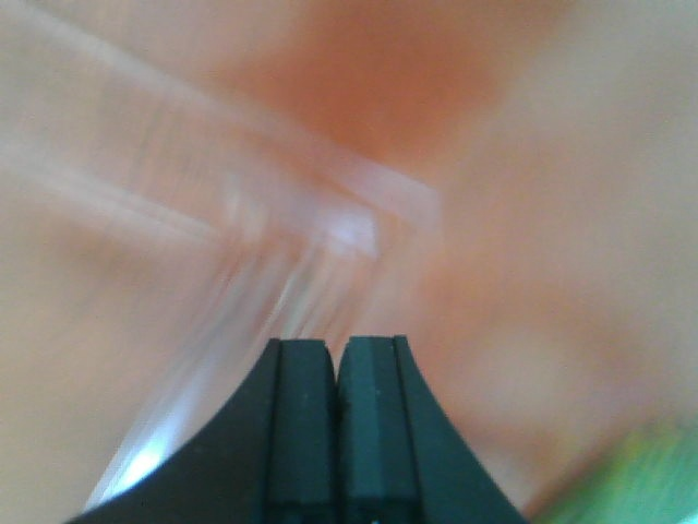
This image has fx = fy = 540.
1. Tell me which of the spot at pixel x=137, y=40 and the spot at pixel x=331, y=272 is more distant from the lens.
The spot at pixel x=331, y=272 is further away.
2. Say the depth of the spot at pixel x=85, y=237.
18.3 centimetres or so.
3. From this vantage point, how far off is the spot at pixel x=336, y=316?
20.9 centimetres from the camera.
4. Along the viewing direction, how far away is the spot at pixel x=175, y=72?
That's 16.8 centimetres.
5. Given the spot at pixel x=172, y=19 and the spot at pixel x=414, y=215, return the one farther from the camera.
The spot at pixel x=414, y=215 lies farther out.
